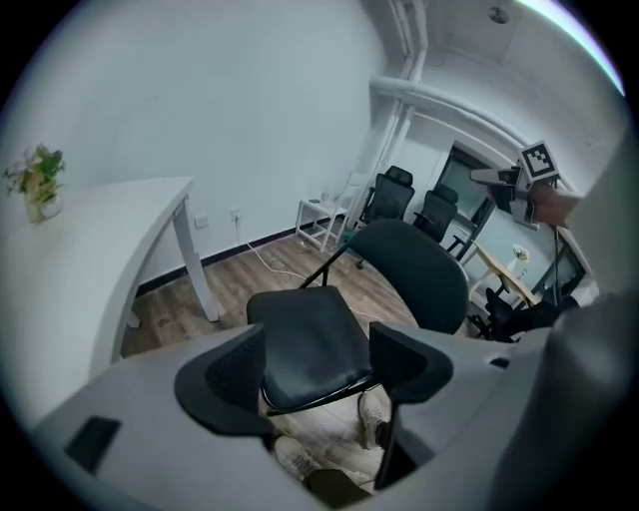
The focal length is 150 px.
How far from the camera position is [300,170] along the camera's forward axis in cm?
128.3

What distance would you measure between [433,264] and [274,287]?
991 mm

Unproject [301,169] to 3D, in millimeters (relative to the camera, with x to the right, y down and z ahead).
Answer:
(-159, -781, 1281)

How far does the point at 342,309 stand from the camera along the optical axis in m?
0.582

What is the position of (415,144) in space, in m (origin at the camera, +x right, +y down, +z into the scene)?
(1.355, -1.518, 1.594)

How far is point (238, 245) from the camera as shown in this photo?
118.6 cm

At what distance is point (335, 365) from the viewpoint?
0.398 metres

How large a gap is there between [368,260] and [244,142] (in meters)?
0.992

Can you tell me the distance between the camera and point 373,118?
1675 millimetres

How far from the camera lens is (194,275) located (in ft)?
1.668

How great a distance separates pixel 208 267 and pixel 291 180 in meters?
1.019

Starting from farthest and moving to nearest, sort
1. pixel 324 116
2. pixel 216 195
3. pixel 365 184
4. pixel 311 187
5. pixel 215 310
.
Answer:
pixel 365 184 > pixel 311 187 > pixel 324 116 > pixel 216 195 > pixel 215 310

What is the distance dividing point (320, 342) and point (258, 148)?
1.159 metres

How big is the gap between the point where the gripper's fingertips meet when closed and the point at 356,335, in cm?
48.3

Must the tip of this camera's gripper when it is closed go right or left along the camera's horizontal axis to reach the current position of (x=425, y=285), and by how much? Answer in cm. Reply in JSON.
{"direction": "right", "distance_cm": 28.2}

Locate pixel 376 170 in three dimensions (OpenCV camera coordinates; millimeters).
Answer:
(820, -1164, 1865)

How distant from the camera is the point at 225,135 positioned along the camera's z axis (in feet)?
2.100

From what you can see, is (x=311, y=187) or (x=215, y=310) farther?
(x=311, y=187)

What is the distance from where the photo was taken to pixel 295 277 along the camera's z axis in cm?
121.5

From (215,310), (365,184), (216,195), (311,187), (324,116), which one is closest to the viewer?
(215,310)

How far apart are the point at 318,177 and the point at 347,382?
1704 mm

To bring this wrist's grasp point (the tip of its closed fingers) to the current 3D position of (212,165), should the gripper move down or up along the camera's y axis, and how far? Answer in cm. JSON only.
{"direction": "up", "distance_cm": 56.5}

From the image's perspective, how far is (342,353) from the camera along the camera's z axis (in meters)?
0.435

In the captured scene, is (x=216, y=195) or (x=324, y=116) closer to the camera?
(x=216, y=195)

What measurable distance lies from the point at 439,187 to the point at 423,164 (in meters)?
0.413

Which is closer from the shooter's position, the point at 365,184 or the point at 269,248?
the point at 269,248

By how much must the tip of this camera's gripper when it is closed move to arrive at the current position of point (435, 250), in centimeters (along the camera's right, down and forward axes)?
(32.6, -6.3, 25.3)
